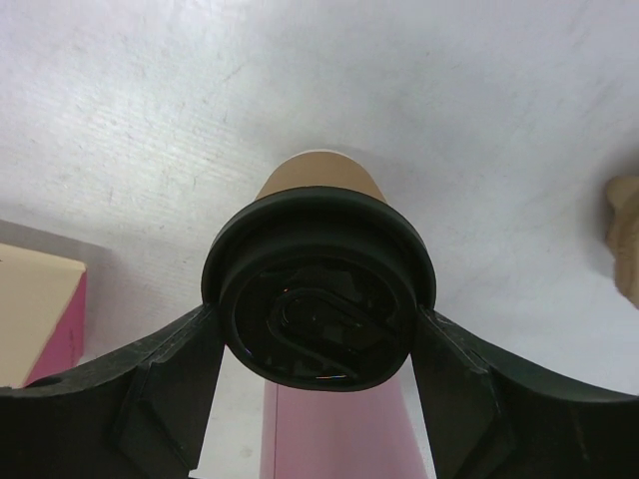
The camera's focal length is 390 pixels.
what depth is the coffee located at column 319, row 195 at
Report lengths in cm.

12.4 centimeters

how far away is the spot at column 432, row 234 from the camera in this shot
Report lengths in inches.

11.0 inches

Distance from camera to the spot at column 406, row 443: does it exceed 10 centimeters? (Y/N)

Y

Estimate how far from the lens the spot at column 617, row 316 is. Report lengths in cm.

33.4 centimeters

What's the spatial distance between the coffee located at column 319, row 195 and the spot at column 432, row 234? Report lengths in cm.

17.5 centimeters

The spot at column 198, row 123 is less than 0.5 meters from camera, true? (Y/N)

Y

